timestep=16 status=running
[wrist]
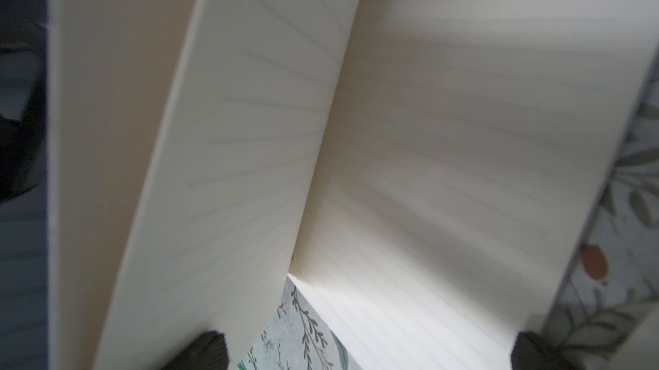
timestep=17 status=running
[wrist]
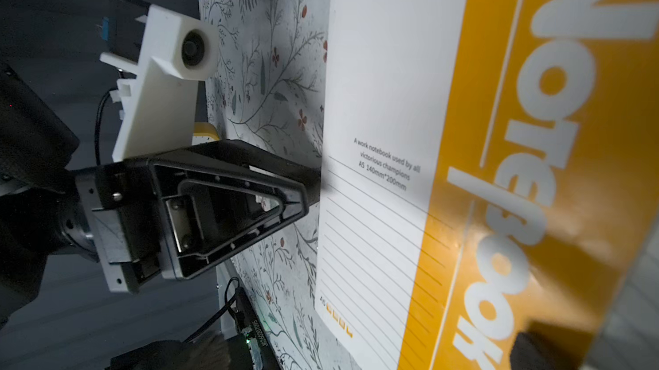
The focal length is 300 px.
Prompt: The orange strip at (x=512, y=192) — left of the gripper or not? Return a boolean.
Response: false

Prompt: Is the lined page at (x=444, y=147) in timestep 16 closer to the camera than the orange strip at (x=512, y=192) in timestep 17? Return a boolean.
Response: false

